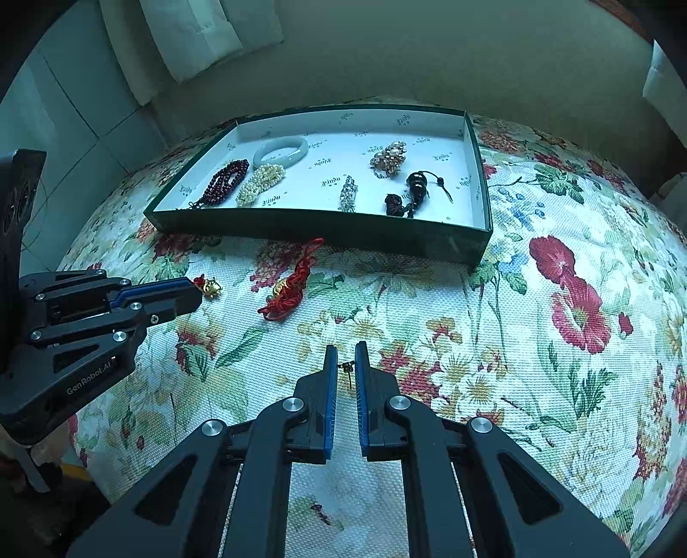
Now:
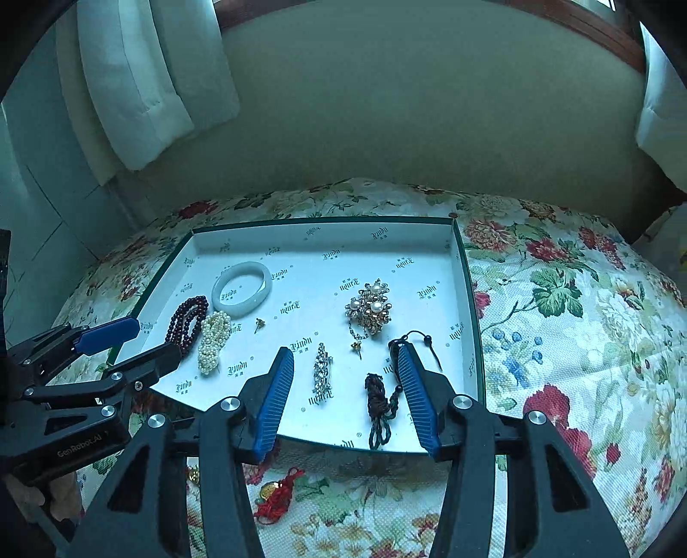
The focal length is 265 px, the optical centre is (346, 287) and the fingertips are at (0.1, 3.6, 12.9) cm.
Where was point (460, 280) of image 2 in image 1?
[469, 150]
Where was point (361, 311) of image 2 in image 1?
[383, 158]
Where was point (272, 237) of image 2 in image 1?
[310, 121]
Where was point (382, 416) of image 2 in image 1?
[398, 215]
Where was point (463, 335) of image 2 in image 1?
[471, 181]
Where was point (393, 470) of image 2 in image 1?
[408, 269]
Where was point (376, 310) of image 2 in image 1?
[397, 154]
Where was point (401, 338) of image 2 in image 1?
[418, 172]
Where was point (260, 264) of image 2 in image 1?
[298, 138]
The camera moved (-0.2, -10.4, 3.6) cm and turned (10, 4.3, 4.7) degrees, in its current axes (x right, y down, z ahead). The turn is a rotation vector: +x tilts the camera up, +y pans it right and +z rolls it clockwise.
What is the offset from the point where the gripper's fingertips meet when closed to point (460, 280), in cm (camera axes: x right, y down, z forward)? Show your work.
Match in image 1: (469, 150)
Lens distortion: too large to triangulate
Depth by eye ≈ 21.4 cm
Right of the camera ≈ 9.9 cm
Down from the camera ≈ -0.6 cm
From the fingertips = (right, down, depth) - fingertips = (9.9, -0.6, 21.4) - (0.1, 3.6, 12.9) = (9.8, -4.2, 8.5) cm
Would closing now pinch that exact spot? no
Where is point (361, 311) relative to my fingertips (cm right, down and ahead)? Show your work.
Match in image 1: (383, 158)
Lens distortion: too large to triangulate
Depth by eye ≈ 21.8 cm
Right of the camera = (x - centre x) * depth / focal length = (361 - 346) * 21.8 / 265 = 1.2 cm
Down from the camera = (y - centre y) * depth / focal length = (311 - 287) * 21.8 / 265 = 2.0 cm
From the fingertips = (right, down, depth) - fingertips = (1.2, 2.0, 21.8) - (0.1, 3.6, 12.9) = (1.1, -1.6, 8.9) cm
Would closing now pinch that exact spot? no
